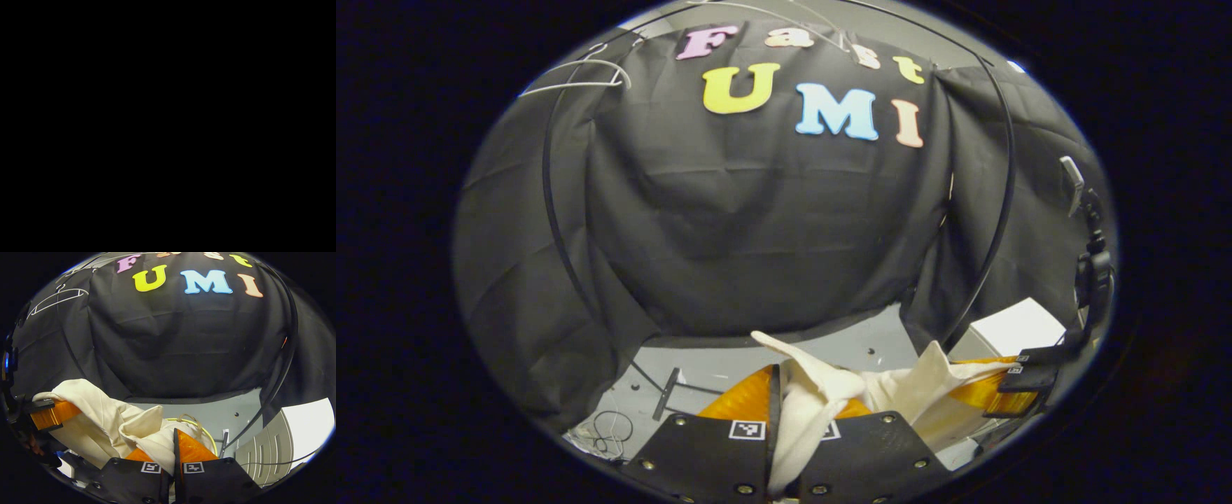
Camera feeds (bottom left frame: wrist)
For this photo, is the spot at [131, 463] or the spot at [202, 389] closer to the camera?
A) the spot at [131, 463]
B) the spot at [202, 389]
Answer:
A)
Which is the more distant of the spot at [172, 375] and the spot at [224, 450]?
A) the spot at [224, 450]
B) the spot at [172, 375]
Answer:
B)
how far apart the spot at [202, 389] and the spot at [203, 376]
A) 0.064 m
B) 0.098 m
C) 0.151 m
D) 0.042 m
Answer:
C)
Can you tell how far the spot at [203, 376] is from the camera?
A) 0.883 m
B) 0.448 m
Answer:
A)
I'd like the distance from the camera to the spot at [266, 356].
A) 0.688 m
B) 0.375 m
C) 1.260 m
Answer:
A)
